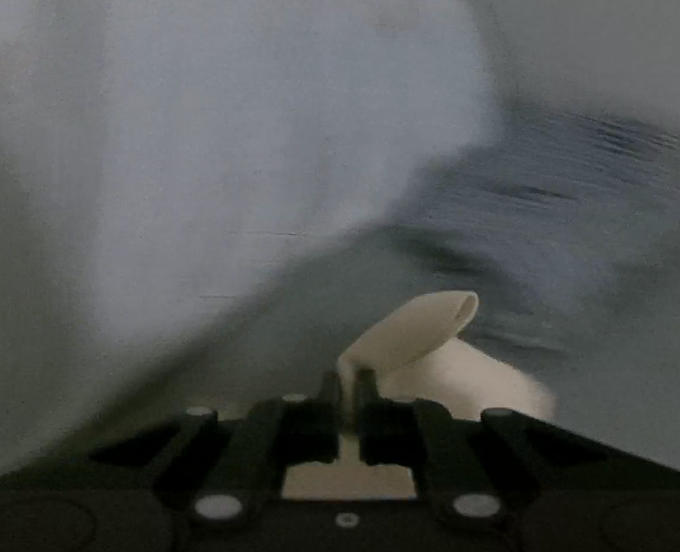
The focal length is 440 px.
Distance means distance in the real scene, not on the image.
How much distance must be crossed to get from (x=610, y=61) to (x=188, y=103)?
48.0 centimetres

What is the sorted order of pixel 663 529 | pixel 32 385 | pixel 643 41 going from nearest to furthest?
pixel 663 529 → pixel 643 41 → pixel 32 385

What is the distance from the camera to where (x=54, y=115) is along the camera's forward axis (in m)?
0.372

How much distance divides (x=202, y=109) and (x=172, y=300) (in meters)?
0.233

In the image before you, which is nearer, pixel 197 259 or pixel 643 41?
pixel 643 41

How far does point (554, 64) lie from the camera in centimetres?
46.6

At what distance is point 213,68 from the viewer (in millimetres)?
425

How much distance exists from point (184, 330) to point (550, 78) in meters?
0.583

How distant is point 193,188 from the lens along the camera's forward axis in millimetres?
470

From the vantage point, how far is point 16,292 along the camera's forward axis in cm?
42.2

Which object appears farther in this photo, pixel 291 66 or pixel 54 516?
pixel 291 66

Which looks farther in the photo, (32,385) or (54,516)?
(32,385)

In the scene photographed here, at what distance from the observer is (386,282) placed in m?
0.483

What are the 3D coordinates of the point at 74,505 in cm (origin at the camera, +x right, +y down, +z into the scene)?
(-3.9, 3.4, 4.9)

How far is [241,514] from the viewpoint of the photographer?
5.3 centimetres

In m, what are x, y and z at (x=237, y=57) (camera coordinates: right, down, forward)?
(-0.114, -0.240, 0.430)

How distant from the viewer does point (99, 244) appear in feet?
1.476

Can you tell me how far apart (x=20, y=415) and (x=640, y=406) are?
72.0 cm

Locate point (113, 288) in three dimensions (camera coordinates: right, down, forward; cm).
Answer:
(-27.3, 1.5, 47.9)

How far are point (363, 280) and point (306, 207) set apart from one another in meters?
0.121

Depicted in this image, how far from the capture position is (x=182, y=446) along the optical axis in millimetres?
75

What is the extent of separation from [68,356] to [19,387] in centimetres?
10.0

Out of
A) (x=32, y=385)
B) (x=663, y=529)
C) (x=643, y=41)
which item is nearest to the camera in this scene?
(x=663, y=529)
